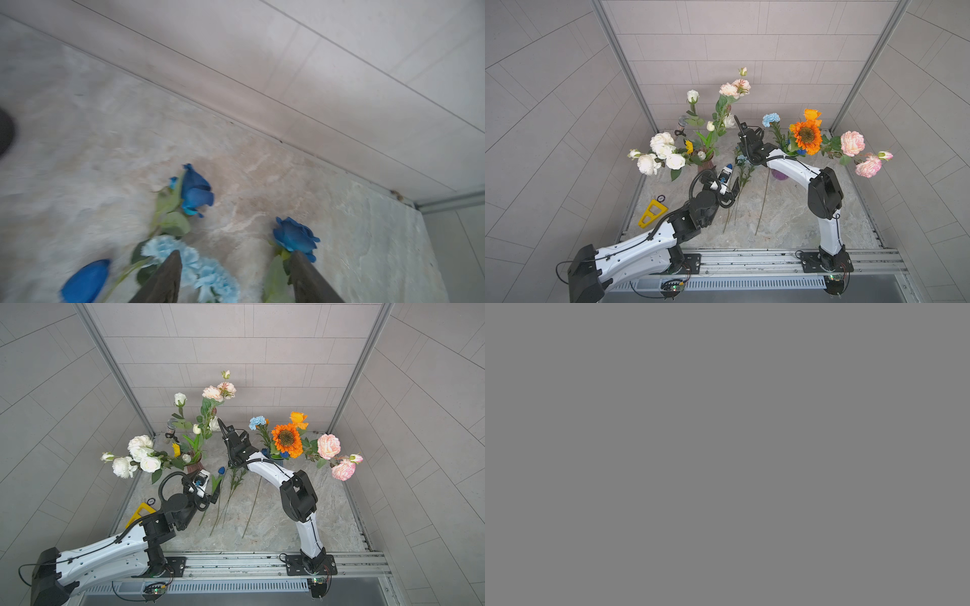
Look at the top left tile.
- need to line up on the carnations at 189,259, how much each way
Answer in inches. No need to be exact.
= left: 2, down: 4
- How much more must the gripper move forward for its fingers to be level with the carnations at 189,259 in inches? No need to be exact.
= 3
